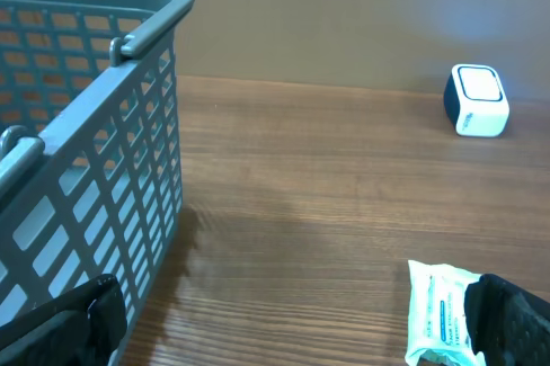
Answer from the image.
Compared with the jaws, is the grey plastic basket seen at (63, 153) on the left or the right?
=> Left.
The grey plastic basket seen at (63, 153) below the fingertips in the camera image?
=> No.
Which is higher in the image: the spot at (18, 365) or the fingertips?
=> The fingertips.
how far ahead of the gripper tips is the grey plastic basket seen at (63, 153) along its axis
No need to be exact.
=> ~4 in.
